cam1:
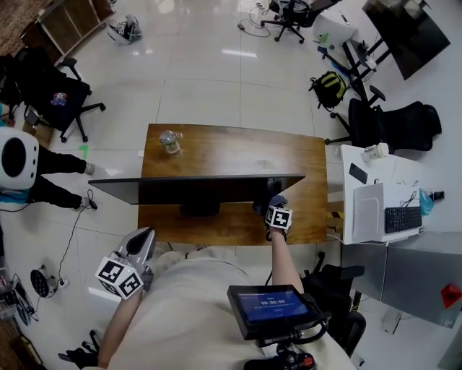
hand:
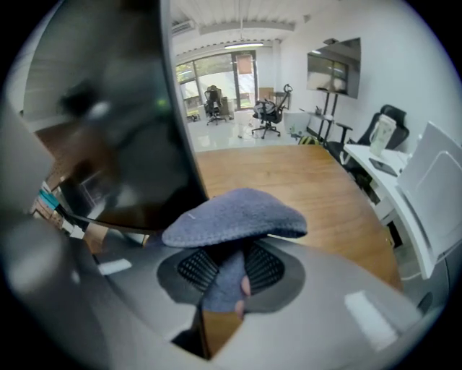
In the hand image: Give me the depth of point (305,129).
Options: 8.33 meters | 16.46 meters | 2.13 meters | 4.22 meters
2.13 meters
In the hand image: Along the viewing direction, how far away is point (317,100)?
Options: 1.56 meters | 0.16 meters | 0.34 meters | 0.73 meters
1.56 meters
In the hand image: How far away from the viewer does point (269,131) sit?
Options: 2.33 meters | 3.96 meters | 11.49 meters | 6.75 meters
2.33 meters
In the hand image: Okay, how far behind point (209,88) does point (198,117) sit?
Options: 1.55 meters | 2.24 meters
1.55 meters
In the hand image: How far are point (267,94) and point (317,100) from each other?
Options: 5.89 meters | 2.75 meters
2.75 meters
